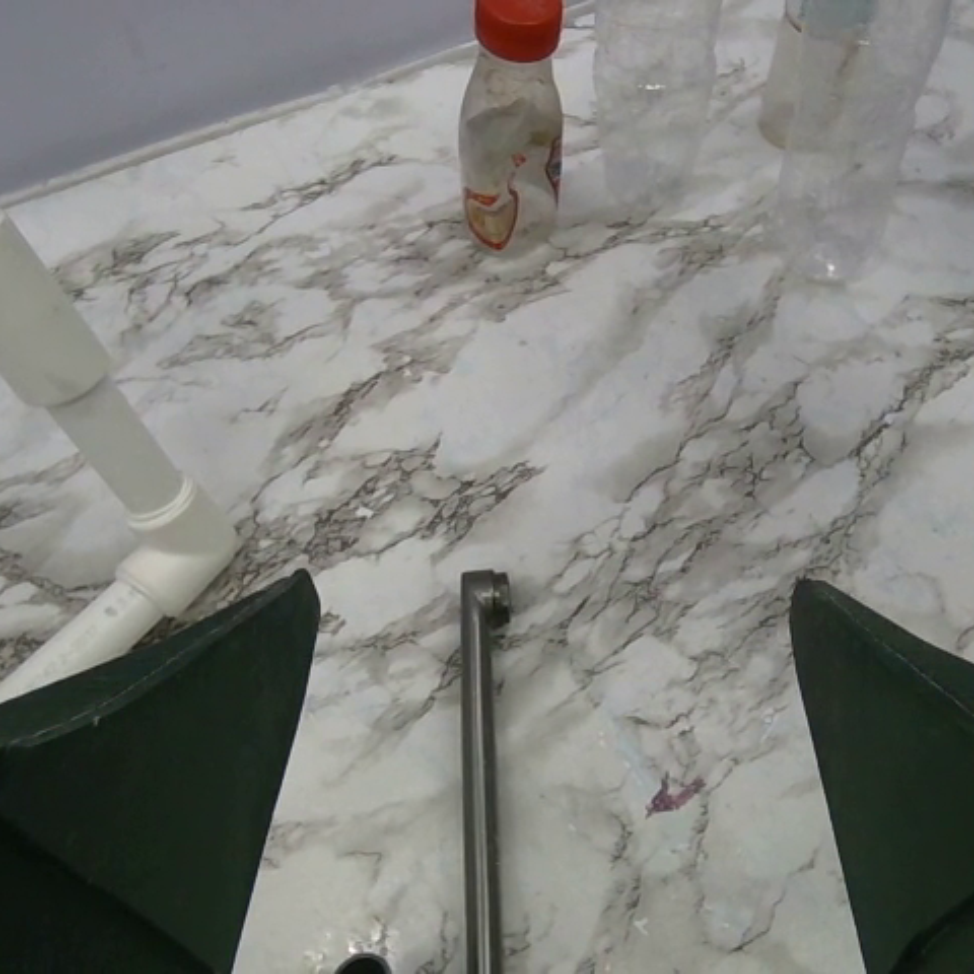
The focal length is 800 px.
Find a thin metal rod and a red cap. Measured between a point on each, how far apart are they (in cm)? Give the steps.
Thin metal rod: pixel (485, 589), depth ≈ 35.3 cm
Red cap: pixel (516, 29), depth ≈ 35.4 cm
Difference in the image plane ≈ 25.1 cm
Depth difference = 35.4 - 35.3 = 0.1 cm
Total distance = √(difference in the image plane² + depth difference²) = √(25.1² + 0.1²) = 25.1 cm
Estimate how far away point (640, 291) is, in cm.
46.9
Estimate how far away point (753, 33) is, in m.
0.59
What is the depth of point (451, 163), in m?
0.52
